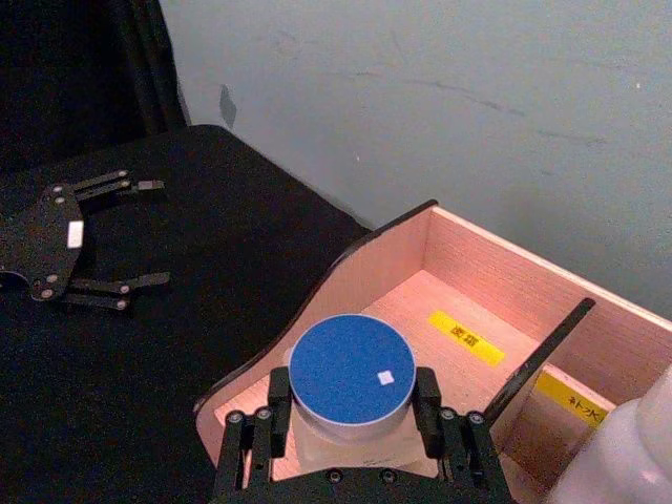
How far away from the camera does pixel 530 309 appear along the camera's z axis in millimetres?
243

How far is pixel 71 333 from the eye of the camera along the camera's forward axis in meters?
0.379

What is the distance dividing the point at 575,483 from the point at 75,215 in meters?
0.305

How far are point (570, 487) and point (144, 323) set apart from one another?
0.352 m

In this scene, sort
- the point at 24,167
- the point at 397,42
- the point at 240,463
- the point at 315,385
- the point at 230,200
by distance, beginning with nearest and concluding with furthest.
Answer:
the point at 240,463, the point at 315,385, the point at 397,42, the point at 230,200, the point at 24,167

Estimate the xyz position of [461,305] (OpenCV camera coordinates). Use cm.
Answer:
(8.5, 3.5, 27.6)

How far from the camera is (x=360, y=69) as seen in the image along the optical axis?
39.6 cm

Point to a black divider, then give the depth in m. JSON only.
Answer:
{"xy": [546, 340], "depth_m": 0.191}

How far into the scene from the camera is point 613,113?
0.239 metres

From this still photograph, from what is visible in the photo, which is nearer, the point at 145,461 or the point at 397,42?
the point at 145,461

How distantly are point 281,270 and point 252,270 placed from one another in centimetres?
3.1

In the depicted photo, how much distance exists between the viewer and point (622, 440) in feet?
0.414

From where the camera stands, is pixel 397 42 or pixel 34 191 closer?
pixel 397 42

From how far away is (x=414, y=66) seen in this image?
0.343m

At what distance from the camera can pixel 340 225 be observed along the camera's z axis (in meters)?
0.493

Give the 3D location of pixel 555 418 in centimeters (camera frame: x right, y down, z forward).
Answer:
(10.5, 7.9, 19.4)

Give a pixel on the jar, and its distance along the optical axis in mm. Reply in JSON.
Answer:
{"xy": [352, 372], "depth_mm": 146}

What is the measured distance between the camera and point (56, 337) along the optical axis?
37.6 cm

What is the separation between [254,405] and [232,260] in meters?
0.249
